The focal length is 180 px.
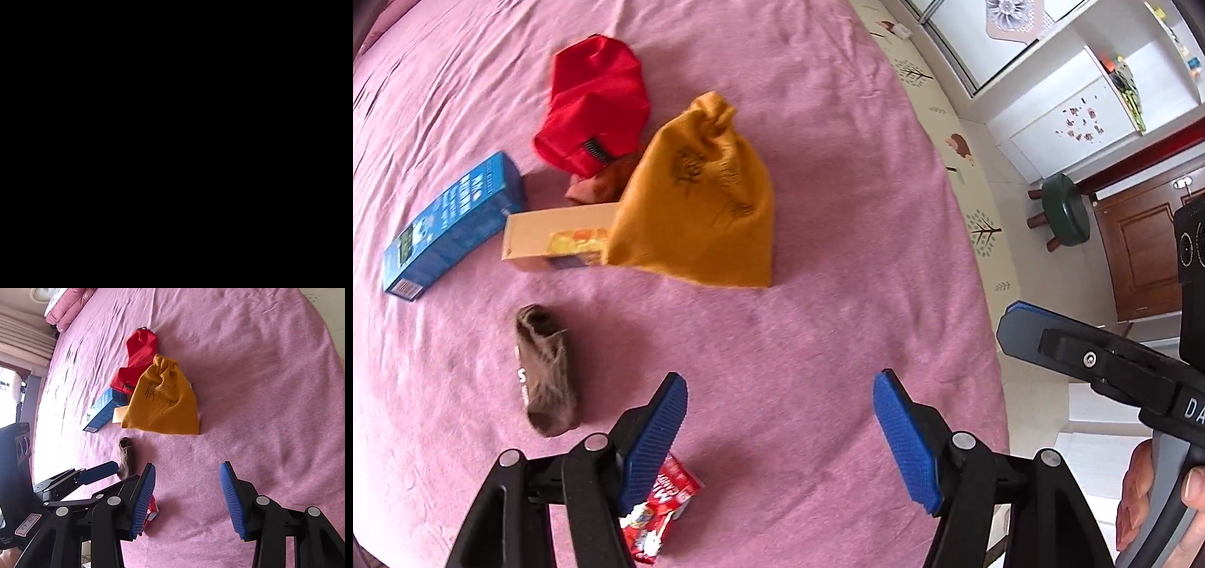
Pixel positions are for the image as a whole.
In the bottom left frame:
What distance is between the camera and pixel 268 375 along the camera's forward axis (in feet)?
0.77

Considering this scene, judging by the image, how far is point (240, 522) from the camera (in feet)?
0.24

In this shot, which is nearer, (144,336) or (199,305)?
(199,305)

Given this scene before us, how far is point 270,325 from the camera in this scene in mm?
241

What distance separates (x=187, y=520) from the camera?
0.28 metres

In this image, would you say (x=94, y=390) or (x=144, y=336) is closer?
(x=144, y=336)

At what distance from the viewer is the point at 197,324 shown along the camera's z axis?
1.106 feet

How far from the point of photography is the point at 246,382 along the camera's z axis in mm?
257

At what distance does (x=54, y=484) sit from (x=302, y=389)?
348 millimetres

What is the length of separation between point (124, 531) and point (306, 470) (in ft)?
0.75

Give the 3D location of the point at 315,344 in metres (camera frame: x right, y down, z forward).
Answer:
(0.221, -0.131, 0.192)

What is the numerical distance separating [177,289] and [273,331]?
0.33 m

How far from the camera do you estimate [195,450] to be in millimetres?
293

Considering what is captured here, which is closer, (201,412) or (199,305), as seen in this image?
(201,412)

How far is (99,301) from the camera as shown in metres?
0.90

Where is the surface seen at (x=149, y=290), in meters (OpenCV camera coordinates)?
(-0.094, -0.482, 0.495)

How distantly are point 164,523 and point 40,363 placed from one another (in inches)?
97.92
